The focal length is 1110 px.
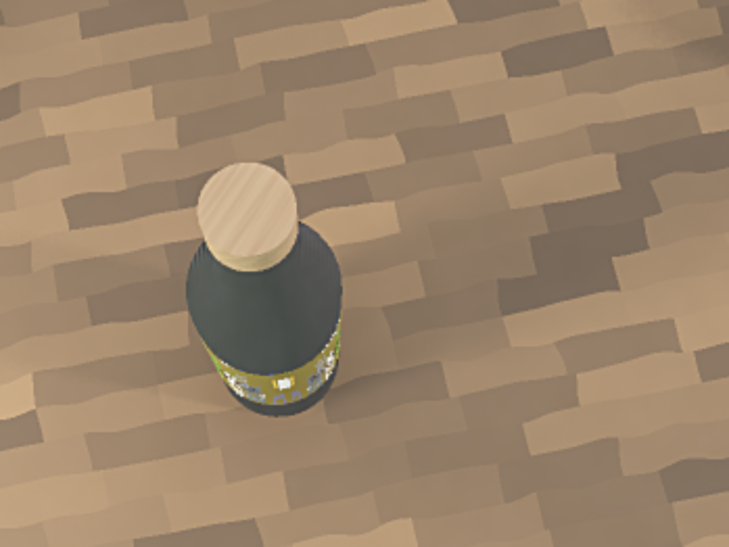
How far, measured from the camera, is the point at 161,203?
57.7cm

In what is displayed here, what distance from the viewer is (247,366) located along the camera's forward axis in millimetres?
423

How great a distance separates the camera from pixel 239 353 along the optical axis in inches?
16.24

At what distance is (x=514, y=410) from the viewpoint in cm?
55.5

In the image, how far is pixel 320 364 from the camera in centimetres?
46.4

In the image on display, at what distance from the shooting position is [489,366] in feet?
1.84

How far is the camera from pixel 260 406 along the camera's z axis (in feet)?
1.71
